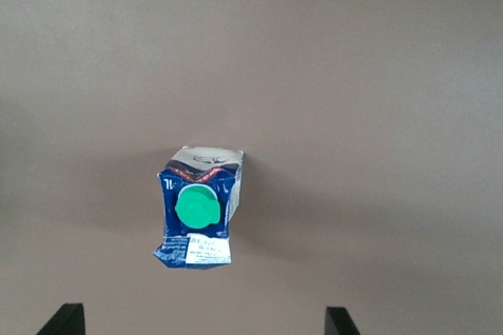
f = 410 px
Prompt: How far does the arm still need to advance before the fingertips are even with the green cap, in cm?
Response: 14.0

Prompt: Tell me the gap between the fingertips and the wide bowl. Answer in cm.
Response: wide bowl not visible

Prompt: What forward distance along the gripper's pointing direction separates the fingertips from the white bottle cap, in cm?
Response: white bottle cap not found

